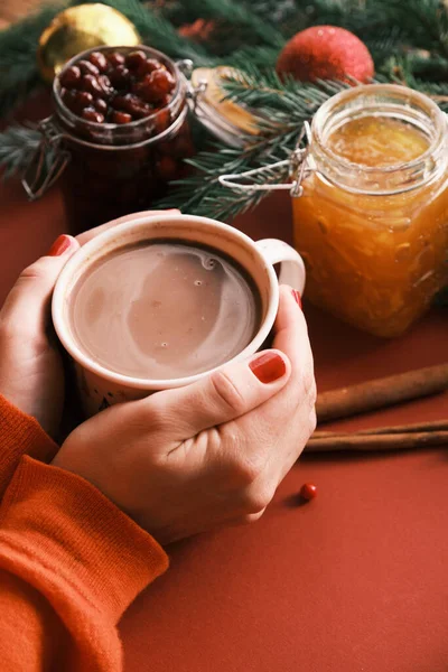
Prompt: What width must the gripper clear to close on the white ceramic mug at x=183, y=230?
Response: 0.077 metres.

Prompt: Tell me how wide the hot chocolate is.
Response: 0.084 metres.

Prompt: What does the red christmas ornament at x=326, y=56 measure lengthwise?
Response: 0.050 metres.

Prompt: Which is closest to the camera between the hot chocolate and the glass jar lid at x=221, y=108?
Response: The hot chocolate.

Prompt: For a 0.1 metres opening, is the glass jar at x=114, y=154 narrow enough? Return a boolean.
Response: True

